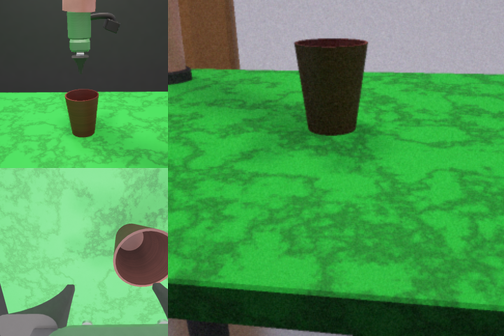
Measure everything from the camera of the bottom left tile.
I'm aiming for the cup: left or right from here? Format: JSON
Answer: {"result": "right"}
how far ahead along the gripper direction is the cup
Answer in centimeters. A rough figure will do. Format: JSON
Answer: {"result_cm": 11}
